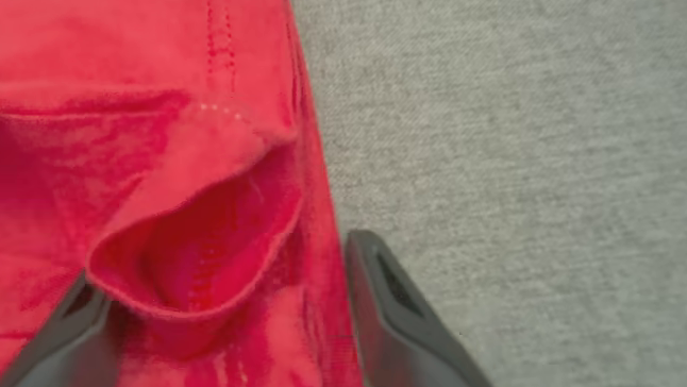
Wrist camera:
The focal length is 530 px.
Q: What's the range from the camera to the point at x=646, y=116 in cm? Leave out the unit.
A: 12.0
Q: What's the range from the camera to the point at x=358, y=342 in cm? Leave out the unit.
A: 9.3
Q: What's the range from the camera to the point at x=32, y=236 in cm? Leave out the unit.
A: 9.6
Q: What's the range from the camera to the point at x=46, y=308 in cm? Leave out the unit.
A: 9.0
